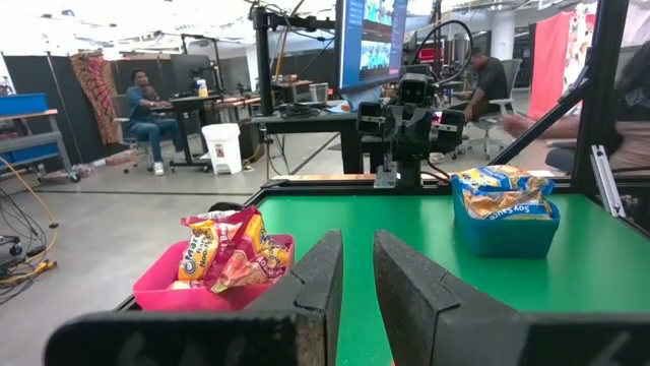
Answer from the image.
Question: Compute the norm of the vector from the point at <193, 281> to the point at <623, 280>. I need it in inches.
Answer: around 21.8 inches

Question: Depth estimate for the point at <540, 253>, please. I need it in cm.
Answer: around 48.2 centimeters

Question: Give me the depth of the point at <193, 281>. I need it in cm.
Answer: around 41.9 centimeters

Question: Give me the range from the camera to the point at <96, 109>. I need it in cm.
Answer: around 508.6 centimeters

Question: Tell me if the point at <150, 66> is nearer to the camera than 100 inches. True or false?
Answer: false

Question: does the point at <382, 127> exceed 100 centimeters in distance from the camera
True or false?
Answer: false

